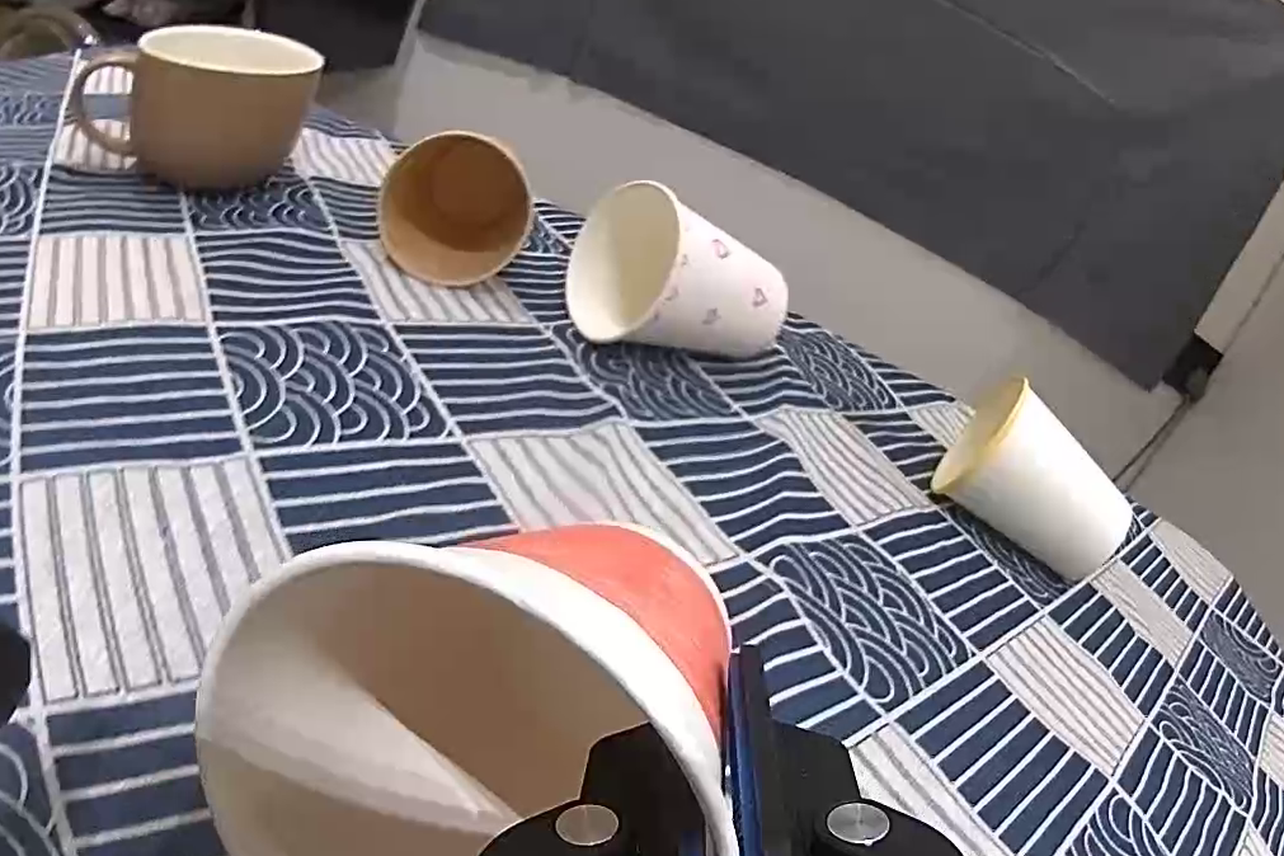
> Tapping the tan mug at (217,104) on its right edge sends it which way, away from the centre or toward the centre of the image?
away from the centre
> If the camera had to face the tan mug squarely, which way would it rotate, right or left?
left
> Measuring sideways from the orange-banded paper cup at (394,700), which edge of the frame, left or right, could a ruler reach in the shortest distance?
left
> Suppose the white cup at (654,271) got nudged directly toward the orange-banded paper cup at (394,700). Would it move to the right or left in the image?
left
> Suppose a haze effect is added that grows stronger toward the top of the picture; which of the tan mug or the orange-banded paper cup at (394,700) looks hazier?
the tan mug
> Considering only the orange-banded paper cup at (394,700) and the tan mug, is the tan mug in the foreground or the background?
the background
